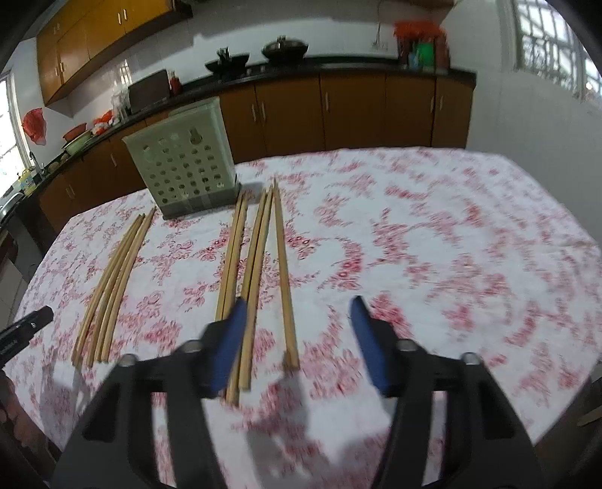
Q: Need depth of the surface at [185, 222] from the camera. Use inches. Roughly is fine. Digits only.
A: 12
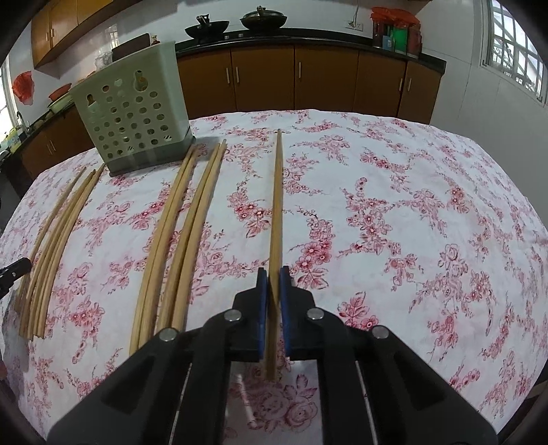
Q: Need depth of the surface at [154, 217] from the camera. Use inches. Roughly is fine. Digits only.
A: 7
